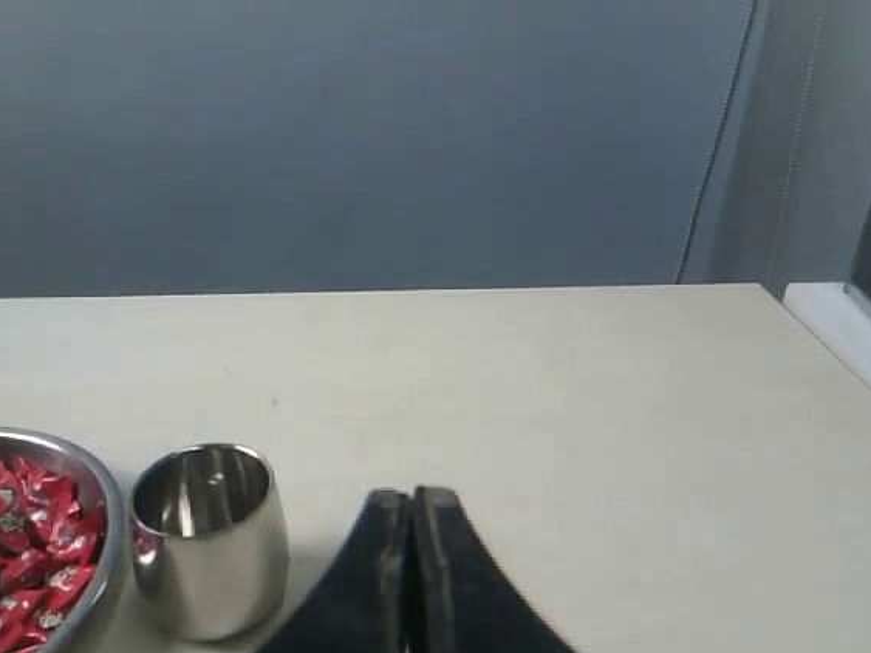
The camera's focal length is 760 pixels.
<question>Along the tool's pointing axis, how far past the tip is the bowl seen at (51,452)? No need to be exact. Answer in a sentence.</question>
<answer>Only counting the approach direction, the bowl seen at (51,452) is forward of the fingertip plane by 30 centimeters.</answer>
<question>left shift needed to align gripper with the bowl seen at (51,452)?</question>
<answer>yes</answer>
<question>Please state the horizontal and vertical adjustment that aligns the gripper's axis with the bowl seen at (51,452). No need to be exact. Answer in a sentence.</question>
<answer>To line the gripper up with the bowl seen at (51,452) in its own frame, it should move 21 centimeters to the left and 15 centimeters down.</answer>
